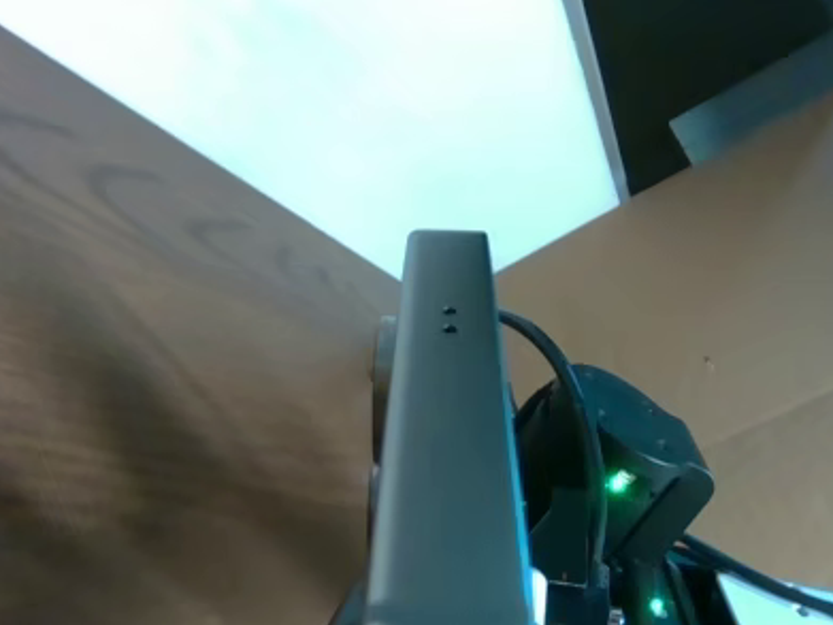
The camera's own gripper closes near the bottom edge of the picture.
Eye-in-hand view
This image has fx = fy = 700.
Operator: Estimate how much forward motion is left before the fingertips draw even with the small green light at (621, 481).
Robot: 12.8 cm.
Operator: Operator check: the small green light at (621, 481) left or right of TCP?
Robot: Right.
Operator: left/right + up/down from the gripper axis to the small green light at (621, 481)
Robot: Right 5.9 cm; down 6.6 cm.
